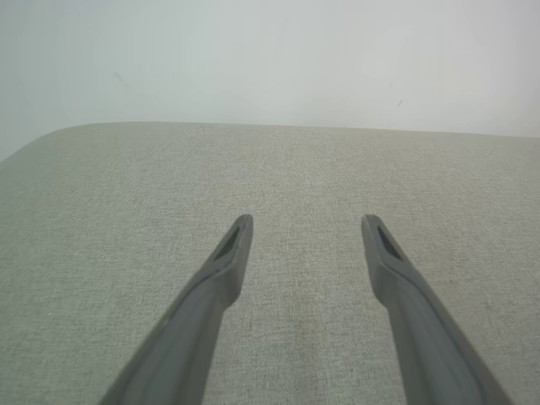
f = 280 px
distance camera the surface at [0, 282]
(Unit: inches)

about 8.0 inches

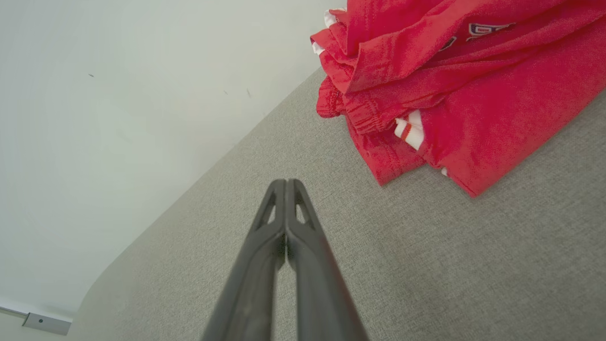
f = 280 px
distance camera the red garment @ [472, 67]
(Unit: inches)

about 6.4 inches

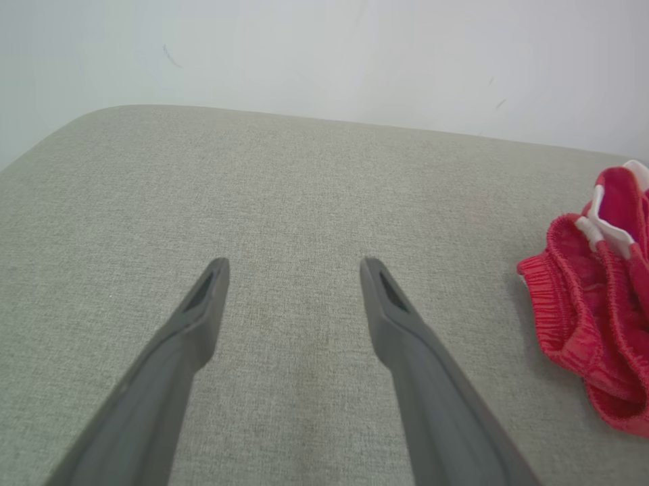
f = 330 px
distance camera the surface at [276, 264]
(Unit: inches)

about 8.3 inches

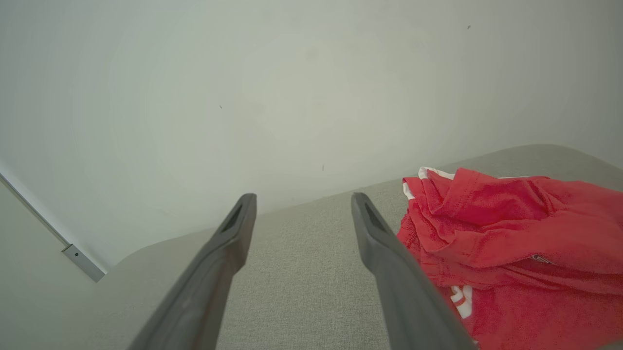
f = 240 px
distance camera the surface at [197, 27]
(Unit: inches)

about 19.5 inches

